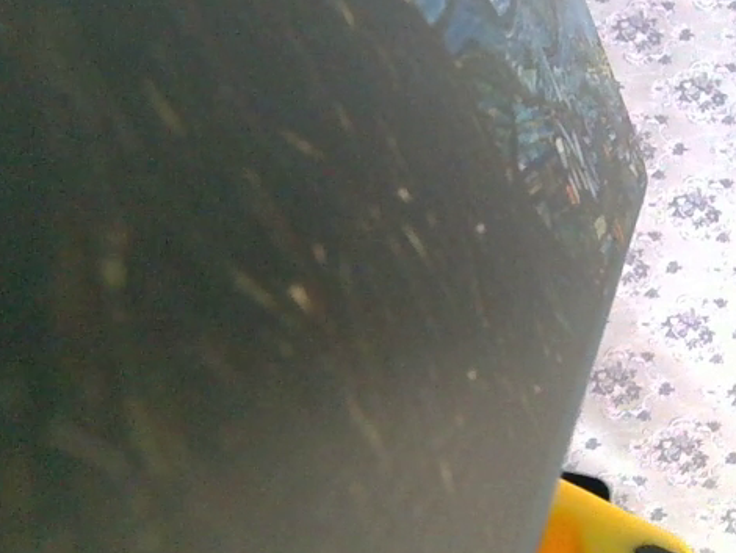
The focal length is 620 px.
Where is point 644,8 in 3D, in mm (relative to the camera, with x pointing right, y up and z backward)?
(276, 268, -584)

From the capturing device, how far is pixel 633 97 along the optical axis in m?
0.583

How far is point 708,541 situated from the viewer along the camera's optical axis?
1.836ft

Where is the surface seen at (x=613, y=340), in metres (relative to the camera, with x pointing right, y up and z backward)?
(0.235, -0.061, -0.578)

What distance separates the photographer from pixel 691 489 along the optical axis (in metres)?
0.563

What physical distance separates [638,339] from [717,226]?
13.4 cm

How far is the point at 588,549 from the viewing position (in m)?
0.062

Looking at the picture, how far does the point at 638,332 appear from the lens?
0.575m

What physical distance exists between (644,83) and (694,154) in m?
0.085

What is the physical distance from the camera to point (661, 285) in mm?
574

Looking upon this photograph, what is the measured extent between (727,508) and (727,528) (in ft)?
0.060

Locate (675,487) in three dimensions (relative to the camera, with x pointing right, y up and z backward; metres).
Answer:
(0.289, -0.198, -0.565)

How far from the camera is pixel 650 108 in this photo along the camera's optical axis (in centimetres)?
58.1

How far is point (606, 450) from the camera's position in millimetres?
575

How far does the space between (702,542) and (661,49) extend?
0.474 m

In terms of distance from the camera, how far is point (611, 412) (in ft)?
1.889
